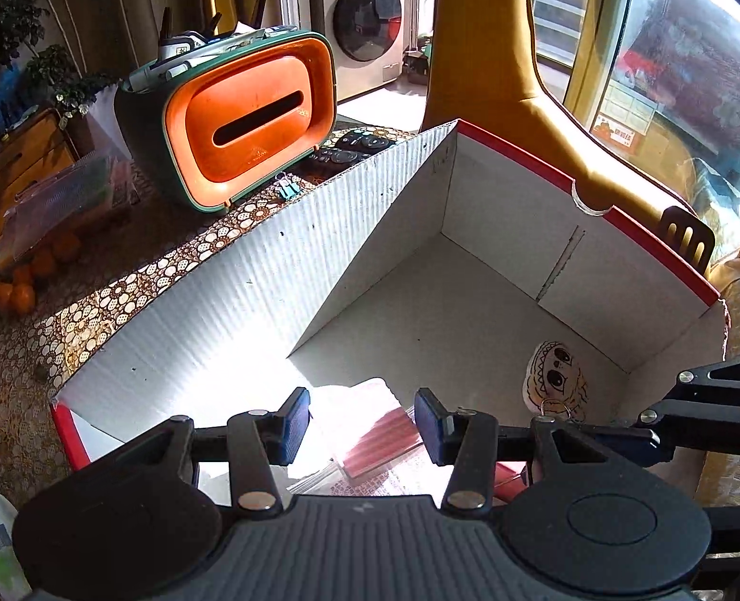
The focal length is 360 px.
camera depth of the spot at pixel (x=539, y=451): 7.5 cm
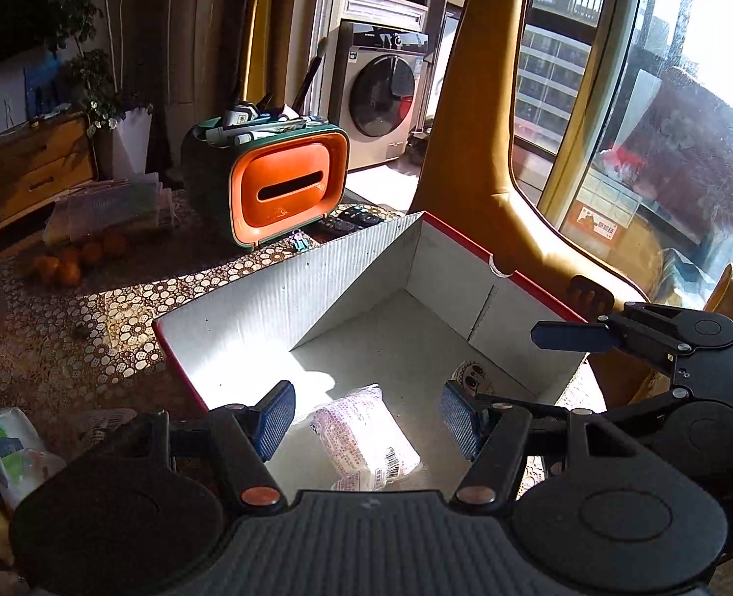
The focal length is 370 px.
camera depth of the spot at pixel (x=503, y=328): 35.0 cm
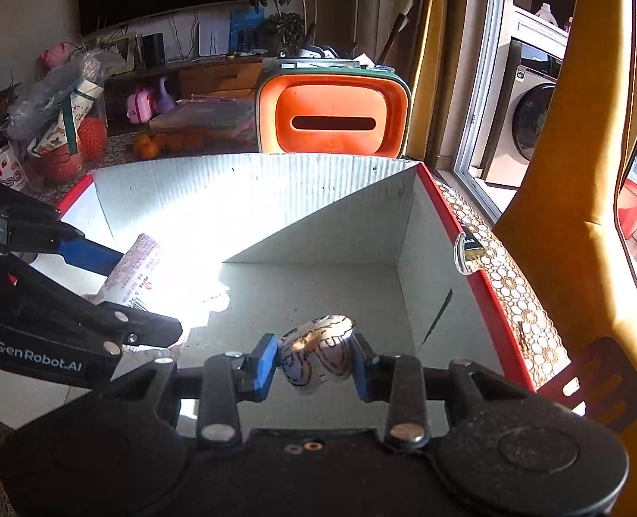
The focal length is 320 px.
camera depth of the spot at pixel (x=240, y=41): 156.5 cm
